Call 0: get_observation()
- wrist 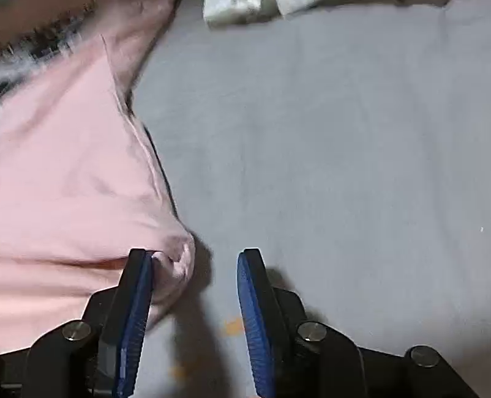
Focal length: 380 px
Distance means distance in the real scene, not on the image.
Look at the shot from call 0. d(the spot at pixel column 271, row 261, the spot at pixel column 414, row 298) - 57 mm
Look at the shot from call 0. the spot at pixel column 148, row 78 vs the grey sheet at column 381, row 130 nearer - the grey sheet at column 381, row 130
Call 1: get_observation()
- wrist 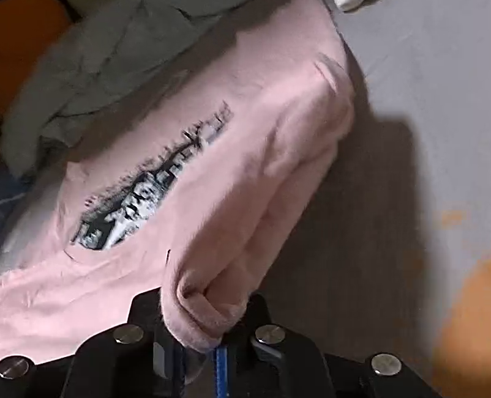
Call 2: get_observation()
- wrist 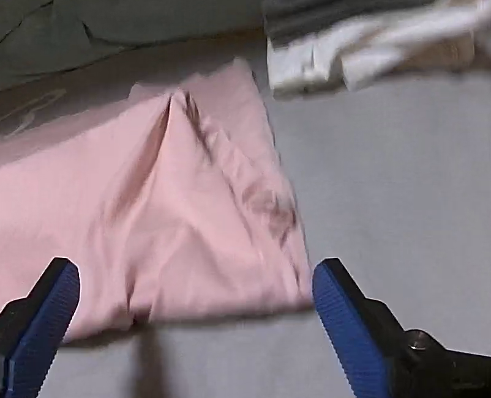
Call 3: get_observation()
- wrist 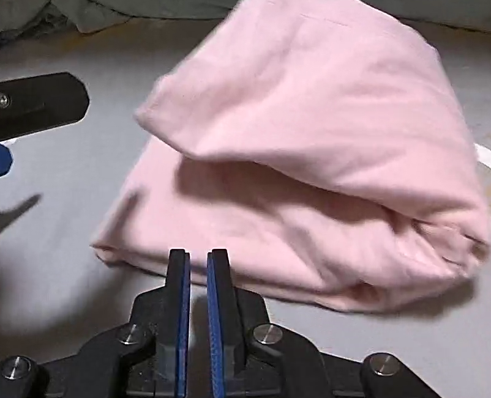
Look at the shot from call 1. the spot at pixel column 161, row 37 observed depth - 666 mm
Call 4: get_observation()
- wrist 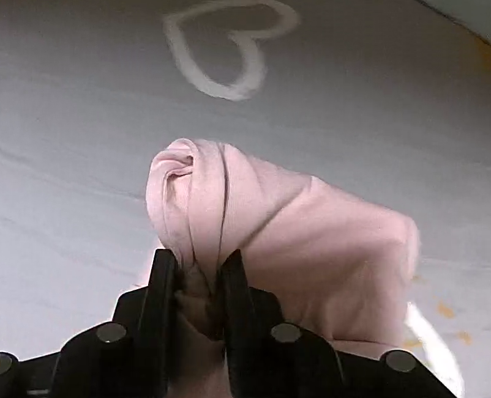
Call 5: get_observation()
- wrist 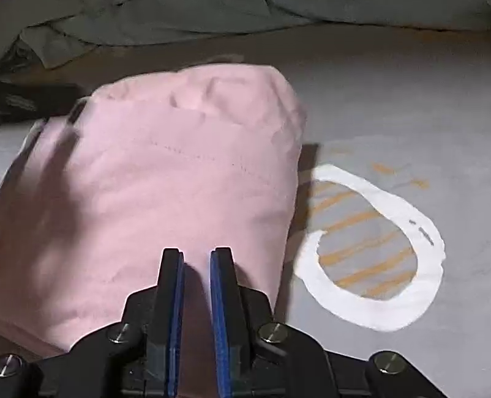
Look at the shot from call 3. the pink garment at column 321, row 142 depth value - 118 mm
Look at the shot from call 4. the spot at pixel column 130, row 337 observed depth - 81 mm
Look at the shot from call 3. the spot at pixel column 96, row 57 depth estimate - 432 mm
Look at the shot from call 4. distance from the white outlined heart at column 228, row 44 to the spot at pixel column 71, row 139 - 156 mm
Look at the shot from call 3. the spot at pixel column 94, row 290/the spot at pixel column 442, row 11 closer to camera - the spot at pixel column 94, row 290
